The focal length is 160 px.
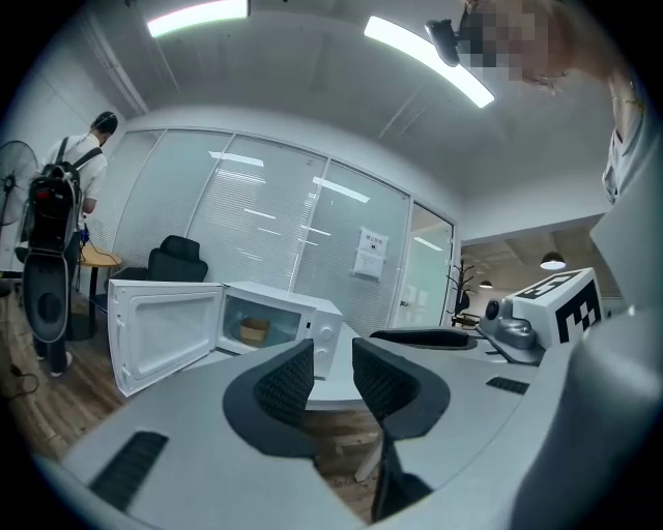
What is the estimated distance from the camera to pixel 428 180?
1.82m

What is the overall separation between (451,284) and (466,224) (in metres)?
0.99

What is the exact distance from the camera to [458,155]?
6.130ft

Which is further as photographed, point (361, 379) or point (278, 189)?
point (278, 189)

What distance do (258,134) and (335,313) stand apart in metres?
1.85

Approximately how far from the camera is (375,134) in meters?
1.62

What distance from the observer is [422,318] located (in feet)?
5.65

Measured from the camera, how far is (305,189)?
1.38 meters

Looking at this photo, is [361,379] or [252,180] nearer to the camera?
[361,379]

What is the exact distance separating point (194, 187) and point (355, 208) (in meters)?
1.59

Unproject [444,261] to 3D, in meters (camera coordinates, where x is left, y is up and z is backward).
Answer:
(-1.538, 0.045, -1.876)

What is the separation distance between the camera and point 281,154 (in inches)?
52.22

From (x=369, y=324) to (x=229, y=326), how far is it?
127.4 cm

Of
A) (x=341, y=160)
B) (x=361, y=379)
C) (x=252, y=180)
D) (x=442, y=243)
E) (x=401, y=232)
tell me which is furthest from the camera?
(x=442, y=243)

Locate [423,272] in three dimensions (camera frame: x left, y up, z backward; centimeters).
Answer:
(-109.8, -9.9, -174.2)

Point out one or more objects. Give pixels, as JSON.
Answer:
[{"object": "black chair", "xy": [177, 260]}, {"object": "backpack", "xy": [62, 198]}]

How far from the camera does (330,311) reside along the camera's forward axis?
52.7 cm

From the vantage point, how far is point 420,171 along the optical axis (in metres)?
1.78
